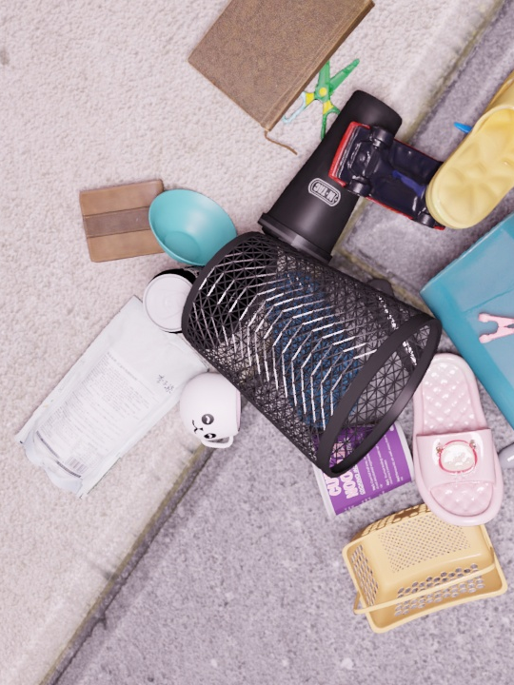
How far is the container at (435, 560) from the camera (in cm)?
111.5
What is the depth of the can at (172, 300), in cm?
112.3
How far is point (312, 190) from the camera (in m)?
1.05
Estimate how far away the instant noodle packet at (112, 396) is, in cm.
121.6
